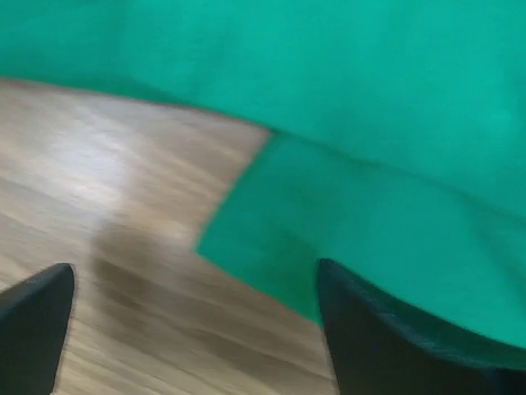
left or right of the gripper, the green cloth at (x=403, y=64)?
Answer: right
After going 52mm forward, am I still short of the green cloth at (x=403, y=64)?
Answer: no
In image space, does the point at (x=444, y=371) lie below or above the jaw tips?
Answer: below
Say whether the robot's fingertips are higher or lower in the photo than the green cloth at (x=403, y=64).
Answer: lower
